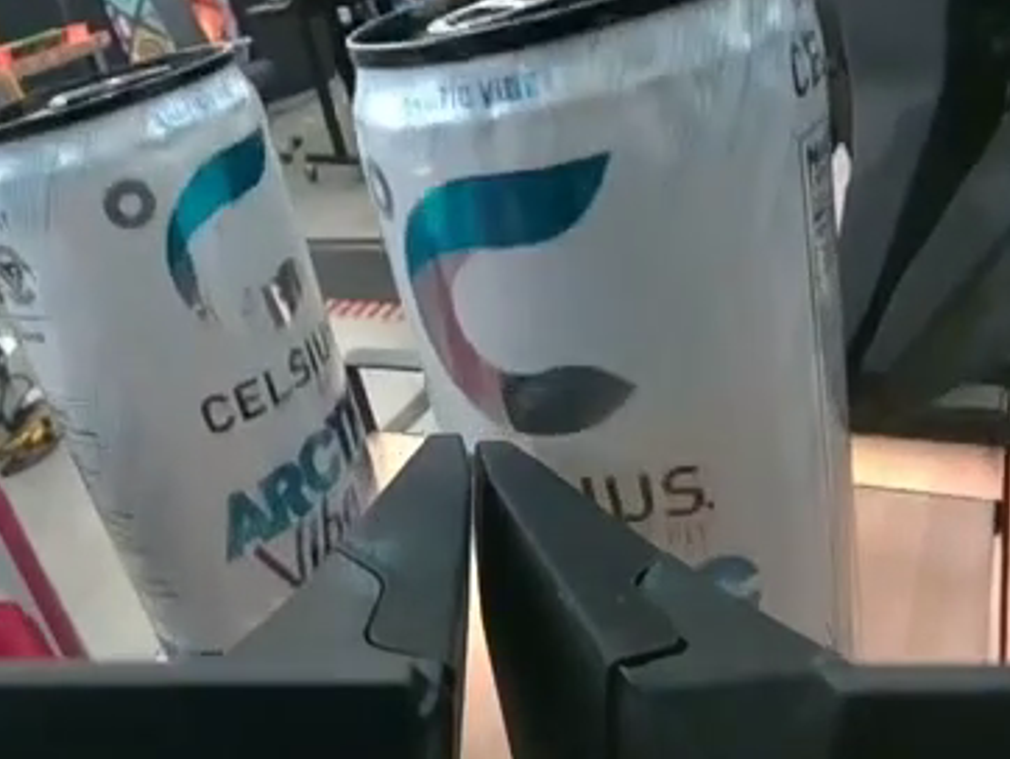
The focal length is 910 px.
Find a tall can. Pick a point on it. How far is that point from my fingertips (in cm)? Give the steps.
Where the fingertips would meet: pixel (471, 476), depth ≈ 11.0 cm
Tall can: pixel (592, 99), depth ≈ 9.0 cm
Forward = object depth - fingertip depth = 9.0 - 11.0 = -2.0 cm
Right of the fingertips ≈ 1.0 cm
Down from the fingertips ≈ -4.1 cm
Total distance = √(forward² + right² + down²) = √((-2.0)² + 1.0² + (-4.1)²) = 4.7 cm
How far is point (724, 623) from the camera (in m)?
0.06
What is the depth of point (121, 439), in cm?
15.8
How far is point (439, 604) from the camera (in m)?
0.07
